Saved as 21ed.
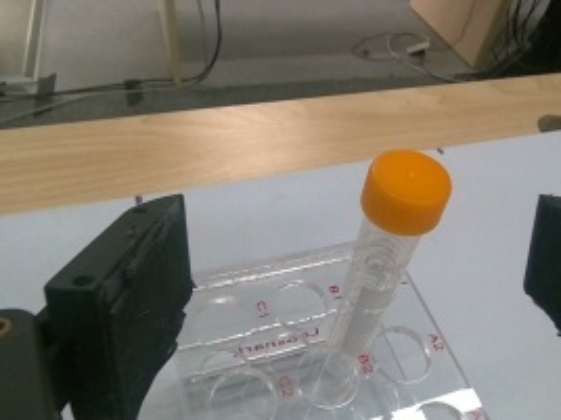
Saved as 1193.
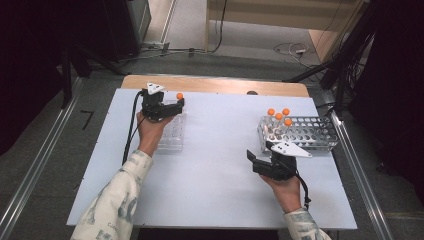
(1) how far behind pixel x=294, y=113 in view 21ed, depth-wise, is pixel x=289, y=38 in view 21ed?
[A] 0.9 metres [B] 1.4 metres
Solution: B
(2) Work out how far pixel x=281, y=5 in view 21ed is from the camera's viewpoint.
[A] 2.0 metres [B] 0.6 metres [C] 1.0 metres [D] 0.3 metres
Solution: A
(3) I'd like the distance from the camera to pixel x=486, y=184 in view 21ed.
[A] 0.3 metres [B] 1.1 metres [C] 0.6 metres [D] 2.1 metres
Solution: A
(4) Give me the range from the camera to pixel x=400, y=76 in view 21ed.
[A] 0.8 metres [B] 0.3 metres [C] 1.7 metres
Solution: C
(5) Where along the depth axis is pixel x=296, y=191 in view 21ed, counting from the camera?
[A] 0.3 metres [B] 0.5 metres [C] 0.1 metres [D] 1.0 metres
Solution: A
